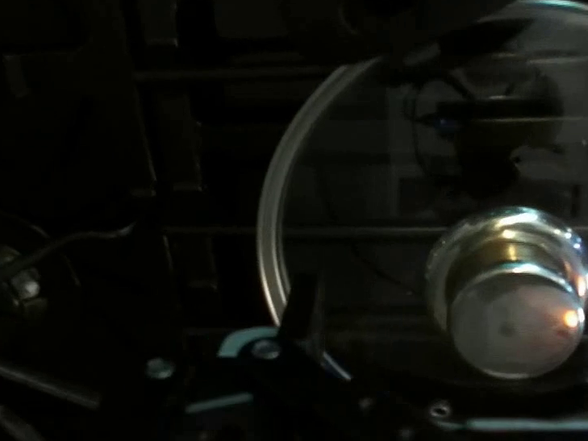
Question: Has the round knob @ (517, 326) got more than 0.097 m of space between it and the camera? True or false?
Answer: true

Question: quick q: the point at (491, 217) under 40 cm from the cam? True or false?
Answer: true

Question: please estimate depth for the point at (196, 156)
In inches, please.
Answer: approx. 10.8 in

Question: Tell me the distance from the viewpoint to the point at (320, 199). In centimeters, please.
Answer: approx. 25.6 cm

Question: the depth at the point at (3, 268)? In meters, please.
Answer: approx. 0.282 m

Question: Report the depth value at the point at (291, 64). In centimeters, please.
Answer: approx. 22.5 cm

